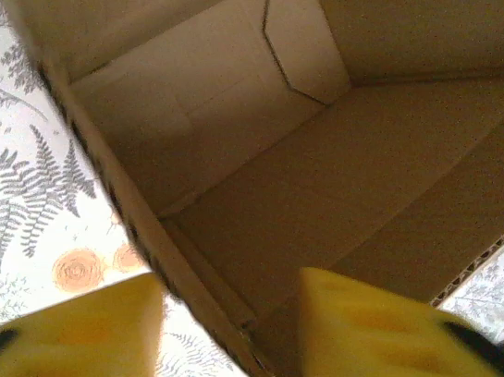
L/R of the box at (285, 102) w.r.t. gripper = right
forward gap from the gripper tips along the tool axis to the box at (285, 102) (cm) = 23
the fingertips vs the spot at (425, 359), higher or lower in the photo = higher
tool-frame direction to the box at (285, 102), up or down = down
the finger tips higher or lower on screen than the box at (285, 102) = lower
